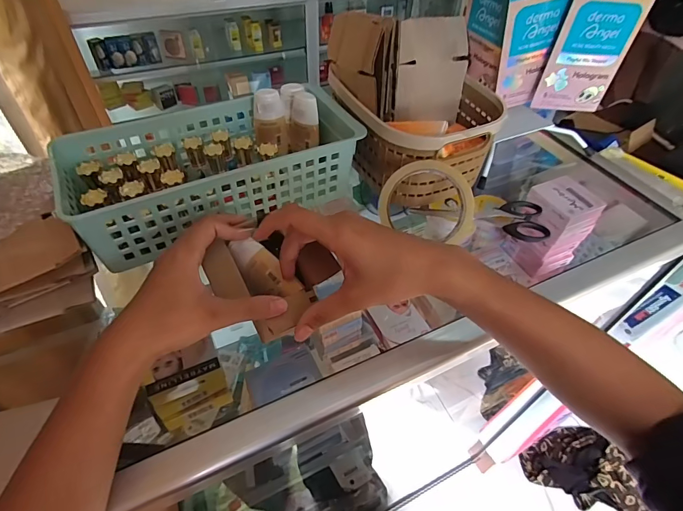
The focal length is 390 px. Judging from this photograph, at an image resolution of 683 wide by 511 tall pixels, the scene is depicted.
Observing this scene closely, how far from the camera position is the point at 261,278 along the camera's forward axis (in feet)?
1.140

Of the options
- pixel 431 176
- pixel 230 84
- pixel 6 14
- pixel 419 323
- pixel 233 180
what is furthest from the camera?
pixel 230 84

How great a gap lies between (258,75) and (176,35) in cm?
34.8

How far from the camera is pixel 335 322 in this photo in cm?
52.4

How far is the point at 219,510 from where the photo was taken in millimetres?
1065

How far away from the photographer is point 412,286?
289 millimetres

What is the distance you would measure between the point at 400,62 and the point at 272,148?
0.576ft

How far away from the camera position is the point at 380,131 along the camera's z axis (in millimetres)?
410

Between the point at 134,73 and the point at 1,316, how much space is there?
155.8 centimetres

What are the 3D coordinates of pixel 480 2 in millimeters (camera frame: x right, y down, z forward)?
(153, -279, 431)

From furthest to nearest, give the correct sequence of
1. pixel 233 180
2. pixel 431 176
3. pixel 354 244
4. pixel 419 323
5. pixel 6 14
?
1. pixel 6 14
2. pixel 419 323
3. pixel 431 176
4. pixel 233 180
5. pixel 354 244

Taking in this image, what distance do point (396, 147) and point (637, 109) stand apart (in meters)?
1.099

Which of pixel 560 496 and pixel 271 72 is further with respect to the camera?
pixel 271 72

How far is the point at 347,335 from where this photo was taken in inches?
21.84

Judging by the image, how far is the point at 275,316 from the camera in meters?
0.300

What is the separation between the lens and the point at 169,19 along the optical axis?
150.0 cm

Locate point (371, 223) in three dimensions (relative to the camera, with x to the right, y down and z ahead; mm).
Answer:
(23, -24, 300)

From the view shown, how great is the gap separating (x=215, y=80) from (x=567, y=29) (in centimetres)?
157.0

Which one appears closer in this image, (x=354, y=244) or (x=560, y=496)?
(x=354, y=244)

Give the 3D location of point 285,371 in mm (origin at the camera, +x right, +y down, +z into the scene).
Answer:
(-62, 130, 440)

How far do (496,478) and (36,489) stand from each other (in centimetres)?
127.7

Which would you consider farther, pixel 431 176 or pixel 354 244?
pixel 431 176

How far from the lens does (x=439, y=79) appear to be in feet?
1.562
